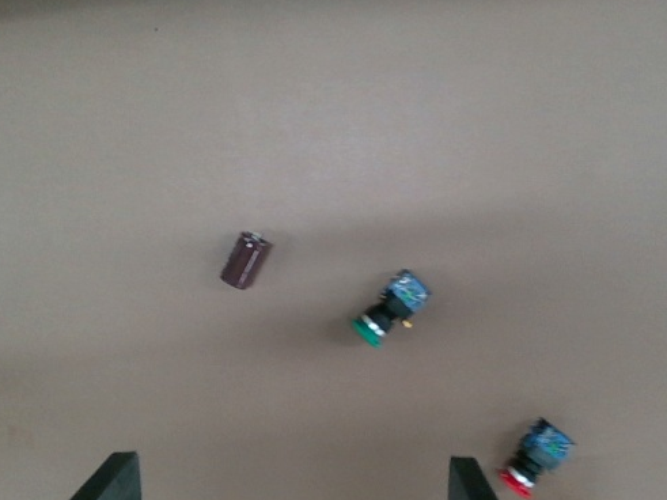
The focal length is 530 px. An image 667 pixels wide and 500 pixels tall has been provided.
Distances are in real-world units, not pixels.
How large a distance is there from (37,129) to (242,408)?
0.348 metres

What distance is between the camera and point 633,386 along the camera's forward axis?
54.2cm

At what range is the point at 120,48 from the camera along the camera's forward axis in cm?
51.0

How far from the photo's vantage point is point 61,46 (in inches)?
20.11

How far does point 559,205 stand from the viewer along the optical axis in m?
0.521

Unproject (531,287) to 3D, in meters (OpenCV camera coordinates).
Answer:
(0.201, 0.038, 0.531)

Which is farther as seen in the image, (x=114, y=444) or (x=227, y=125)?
(x=114, y=444)

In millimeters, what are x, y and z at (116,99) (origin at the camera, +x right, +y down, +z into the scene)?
(-211, -146, 516)

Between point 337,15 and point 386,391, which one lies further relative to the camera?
point 386,391

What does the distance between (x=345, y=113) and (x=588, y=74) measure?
0.235 metres

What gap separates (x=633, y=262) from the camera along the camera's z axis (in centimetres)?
52.7

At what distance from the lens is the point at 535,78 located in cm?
50.8

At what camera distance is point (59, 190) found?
1.726ft

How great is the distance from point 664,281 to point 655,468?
0.205 meters

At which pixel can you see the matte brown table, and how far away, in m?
(439,112), 0.512 m

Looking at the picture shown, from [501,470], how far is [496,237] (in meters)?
0.253

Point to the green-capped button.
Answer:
(387, 311)

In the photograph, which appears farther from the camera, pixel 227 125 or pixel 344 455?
pixel 344 455

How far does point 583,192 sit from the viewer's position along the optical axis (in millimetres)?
519
